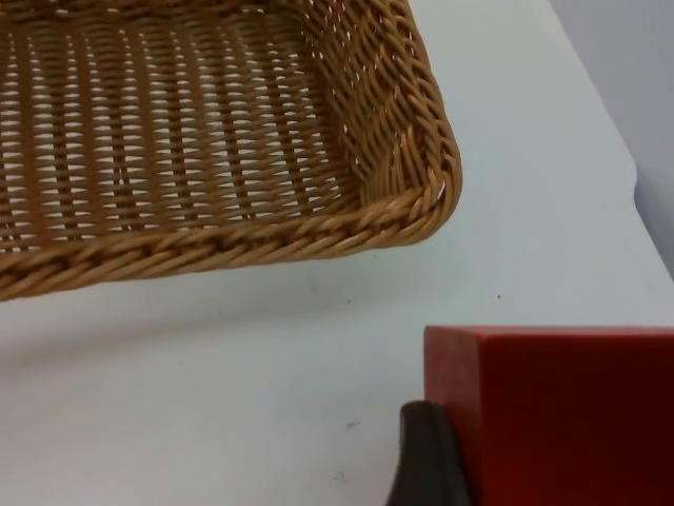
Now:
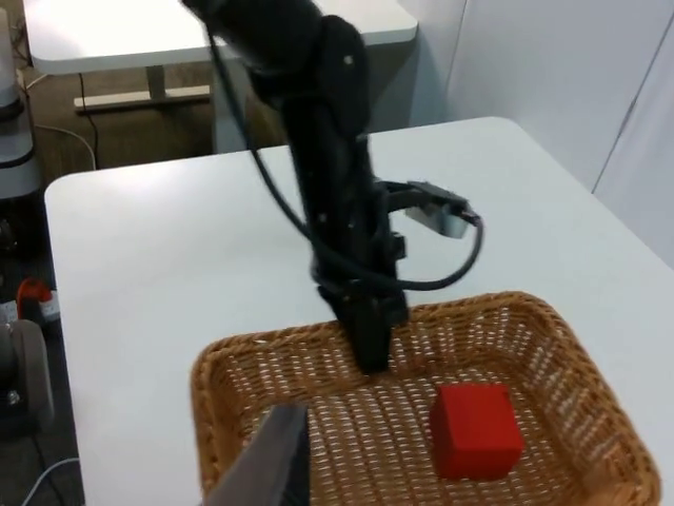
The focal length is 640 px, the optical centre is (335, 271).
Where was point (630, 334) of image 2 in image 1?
[523, 141]
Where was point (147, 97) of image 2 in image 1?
out of view
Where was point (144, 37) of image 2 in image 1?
out of view
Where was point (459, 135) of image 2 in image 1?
out of view
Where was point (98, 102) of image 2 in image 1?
out of view
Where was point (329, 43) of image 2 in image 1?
moved
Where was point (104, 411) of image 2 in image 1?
out of view
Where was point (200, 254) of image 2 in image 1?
out of view
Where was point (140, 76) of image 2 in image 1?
out of view
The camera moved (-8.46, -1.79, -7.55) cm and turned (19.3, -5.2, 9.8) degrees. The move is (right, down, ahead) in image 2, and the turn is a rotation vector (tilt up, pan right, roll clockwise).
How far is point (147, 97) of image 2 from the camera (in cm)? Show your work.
Match in image 1: out of view, so can't triangulate
Depth: about 235.1 cm
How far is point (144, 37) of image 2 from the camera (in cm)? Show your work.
Match in image 1: out of view, so can't triangulate
Depth: about 110.4 cm
